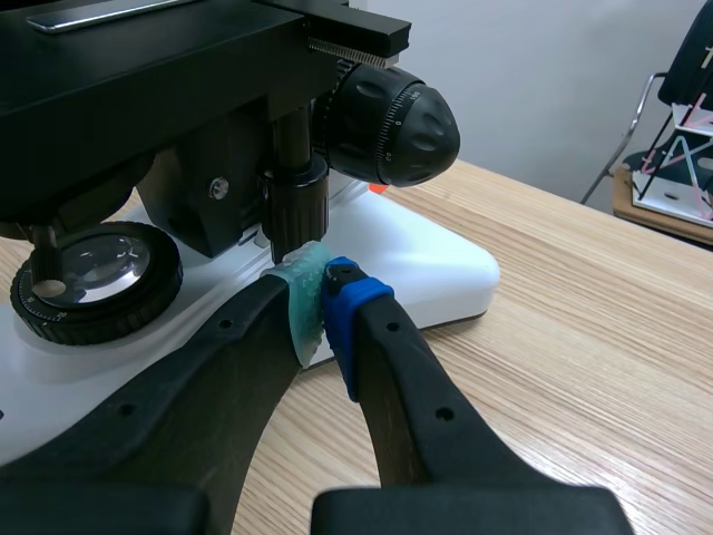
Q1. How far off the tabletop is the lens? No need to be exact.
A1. 0.22 meters

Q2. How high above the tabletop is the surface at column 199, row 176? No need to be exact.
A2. 0.12 meters

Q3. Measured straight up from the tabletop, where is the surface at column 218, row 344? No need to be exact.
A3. 0.15 meters

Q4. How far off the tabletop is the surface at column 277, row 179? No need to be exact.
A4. 0.13 meters

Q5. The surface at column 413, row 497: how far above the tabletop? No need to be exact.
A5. 0.17 meters

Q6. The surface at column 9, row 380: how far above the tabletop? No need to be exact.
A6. 0.06 meters

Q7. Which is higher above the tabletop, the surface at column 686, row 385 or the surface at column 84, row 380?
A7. the surface at column 84, row 380

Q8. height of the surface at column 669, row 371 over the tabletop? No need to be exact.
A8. 0.00 meters

